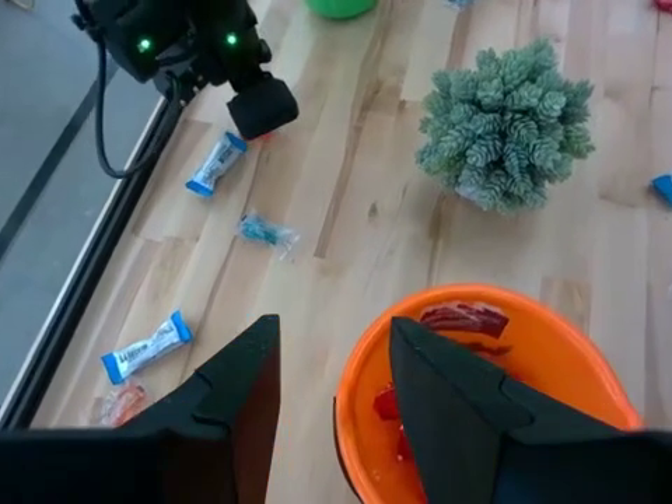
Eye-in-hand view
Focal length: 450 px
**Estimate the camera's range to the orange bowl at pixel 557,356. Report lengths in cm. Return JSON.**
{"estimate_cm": 30.7}

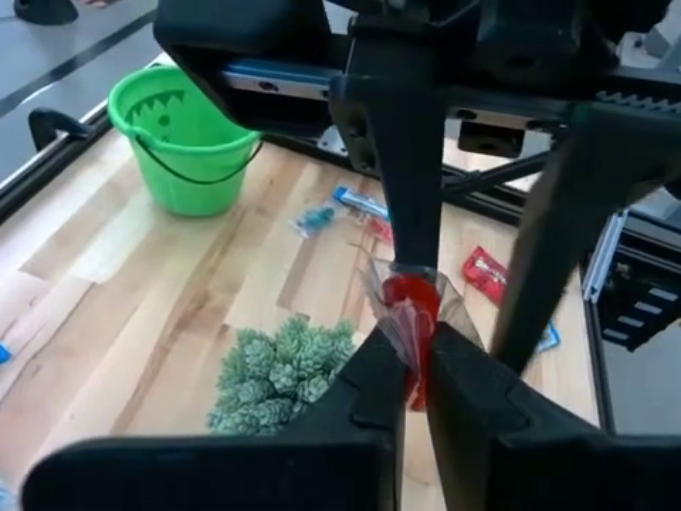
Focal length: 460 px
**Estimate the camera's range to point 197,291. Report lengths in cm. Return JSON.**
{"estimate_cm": 52.8}

